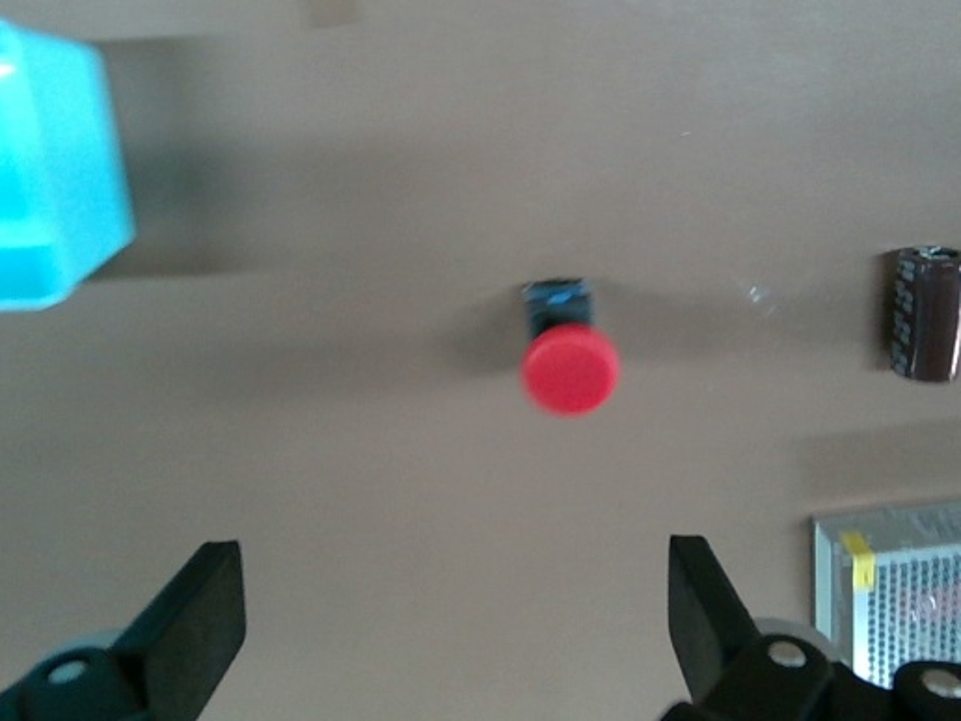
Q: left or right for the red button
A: right
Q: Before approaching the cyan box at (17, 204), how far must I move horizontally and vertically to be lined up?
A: left by 8.7in, up by 3.3in
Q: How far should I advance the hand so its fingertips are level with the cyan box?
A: roughly 7.2in
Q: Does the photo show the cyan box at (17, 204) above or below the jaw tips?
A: above
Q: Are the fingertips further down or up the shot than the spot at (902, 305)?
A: down
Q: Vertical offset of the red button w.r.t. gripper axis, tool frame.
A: up by 0.8in
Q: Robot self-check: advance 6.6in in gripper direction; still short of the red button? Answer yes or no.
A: no
